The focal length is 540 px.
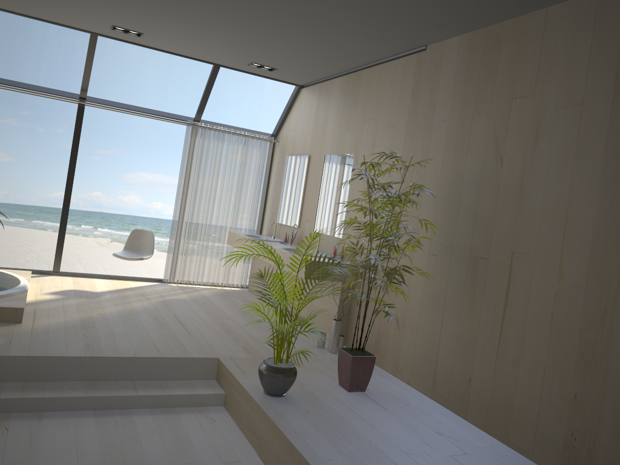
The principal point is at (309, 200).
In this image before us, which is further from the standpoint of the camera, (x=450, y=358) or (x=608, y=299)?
(x=450, y=358)

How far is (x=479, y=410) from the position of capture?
11.5 ft

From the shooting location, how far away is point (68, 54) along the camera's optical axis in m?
15.5

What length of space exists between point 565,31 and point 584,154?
31.9 inches

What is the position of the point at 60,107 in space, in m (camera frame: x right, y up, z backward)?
(-7.20, 2.68, -15.49)

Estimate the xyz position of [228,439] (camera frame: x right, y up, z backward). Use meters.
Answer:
(-0.51, -1.50, -3.37)

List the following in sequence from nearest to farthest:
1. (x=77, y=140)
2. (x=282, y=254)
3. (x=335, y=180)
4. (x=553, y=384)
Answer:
1. (x=553, y=384)
2. (x=282, y=254)
3. (x=335, y=180)
4. (x=77, y=140)

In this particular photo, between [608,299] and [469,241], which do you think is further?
[469,241]

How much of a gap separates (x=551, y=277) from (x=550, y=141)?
32.5 inches

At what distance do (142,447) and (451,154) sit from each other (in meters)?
2.89

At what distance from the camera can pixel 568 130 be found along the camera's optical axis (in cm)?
318

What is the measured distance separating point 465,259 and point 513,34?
159 cm

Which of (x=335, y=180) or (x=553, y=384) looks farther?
(x=335, y=180)

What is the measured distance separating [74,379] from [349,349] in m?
1.93

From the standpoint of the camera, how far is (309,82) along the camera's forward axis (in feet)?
21.5

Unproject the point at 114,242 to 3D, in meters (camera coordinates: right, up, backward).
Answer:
(-5.95, -1.28, -16.29)

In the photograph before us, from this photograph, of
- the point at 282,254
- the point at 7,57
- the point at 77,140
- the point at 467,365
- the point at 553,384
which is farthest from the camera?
the point at 7,57

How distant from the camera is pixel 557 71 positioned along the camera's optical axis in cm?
331

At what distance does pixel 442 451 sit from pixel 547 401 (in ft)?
2.18

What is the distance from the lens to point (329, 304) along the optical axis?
5181mm

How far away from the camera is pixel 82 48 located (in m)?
15.7

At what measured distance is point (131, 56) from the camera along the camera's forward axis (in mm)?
16222

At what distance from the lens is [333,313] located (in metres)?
5.09
